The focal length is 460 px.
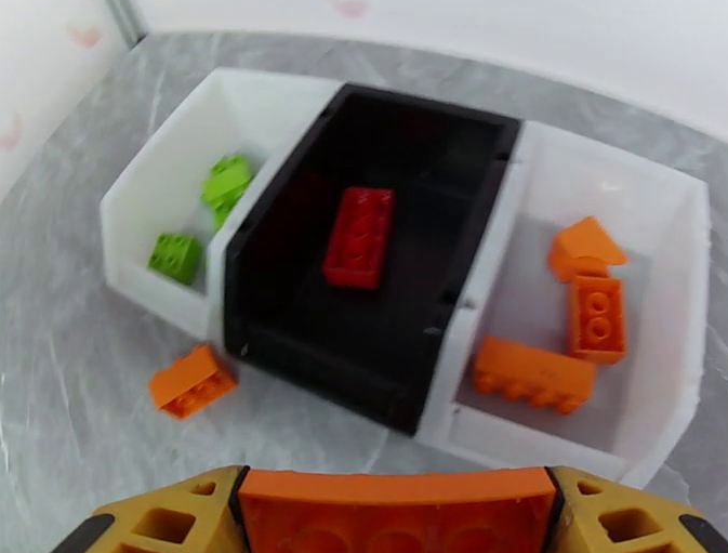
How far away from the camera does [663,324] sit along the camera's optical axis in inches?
8.20

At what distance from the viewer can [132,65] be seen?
0.524 meters

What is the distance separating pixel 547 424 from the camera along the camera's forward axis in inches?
9.13

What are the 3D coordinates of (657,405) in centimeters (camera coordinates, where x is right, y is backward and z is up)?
(14.1, -17.8, -6.4)

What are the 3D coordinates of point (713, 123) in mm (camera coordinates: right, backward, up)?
(343, -324, 151)

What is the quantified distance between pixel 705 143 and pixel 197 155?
447 mm

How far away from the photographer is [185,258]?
0.308m

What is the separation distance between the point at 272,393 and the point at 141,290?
0.113 meters

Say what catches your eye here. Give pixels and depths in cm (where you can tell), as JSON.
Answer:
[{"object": "loose orange brick", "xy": [192, 380], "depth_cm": 24.8}, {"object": "black tray", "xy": [380, 360]}]

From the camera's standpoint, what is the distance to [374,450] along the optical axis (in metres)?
0.244

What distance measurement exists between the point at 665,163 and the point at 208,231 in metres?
0.378

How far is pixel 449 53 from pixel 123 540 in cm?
47.3

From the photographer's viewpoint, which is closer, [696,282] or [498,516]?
[498,516]

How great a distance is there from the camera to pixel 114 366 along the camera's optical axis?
11.70 inches

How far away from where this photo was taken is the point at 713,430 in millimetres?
206

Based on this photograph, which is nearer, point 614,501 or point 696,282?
point 614,501

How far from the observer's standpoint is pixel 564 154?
23.8 cm

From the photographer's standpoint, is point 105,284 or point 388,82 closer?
point 105,284
